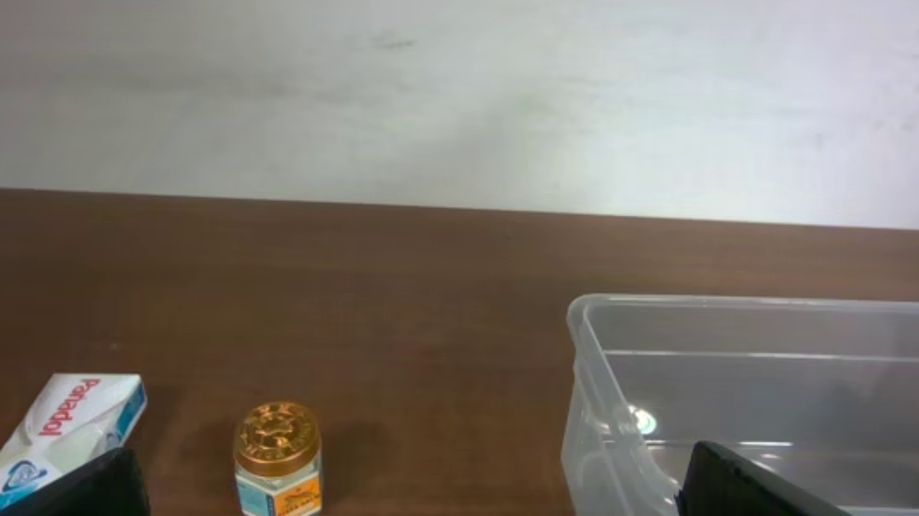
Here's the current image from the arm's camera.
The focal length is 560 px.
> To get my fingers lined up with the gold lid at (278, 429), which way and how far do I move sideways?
2.6 inches left, more or less.
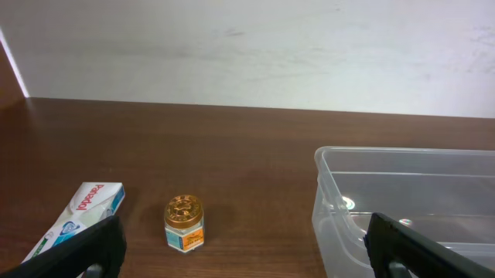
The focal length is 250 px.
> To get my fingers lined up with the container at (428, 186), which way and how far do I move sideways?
8.8 inches right, more or less.
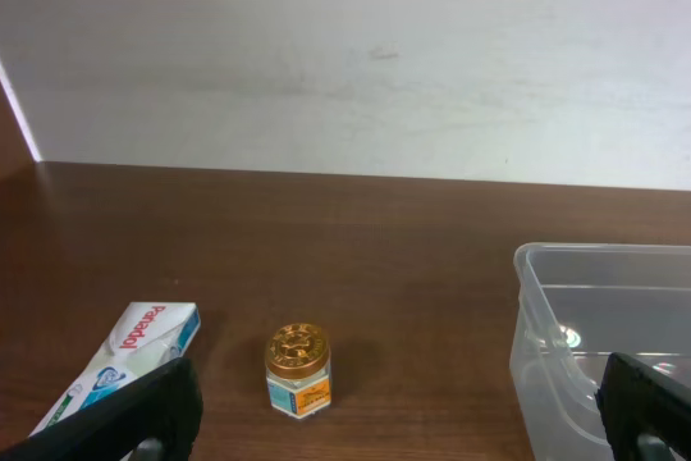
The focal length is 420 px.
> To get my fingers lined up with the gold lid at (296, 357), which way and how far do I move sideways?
2.6 inches left, more or less.
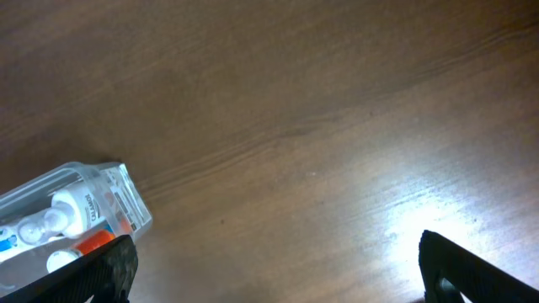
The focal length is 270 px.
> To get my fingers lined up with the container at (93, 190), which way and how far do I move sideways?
8.3 inches left, more or less.
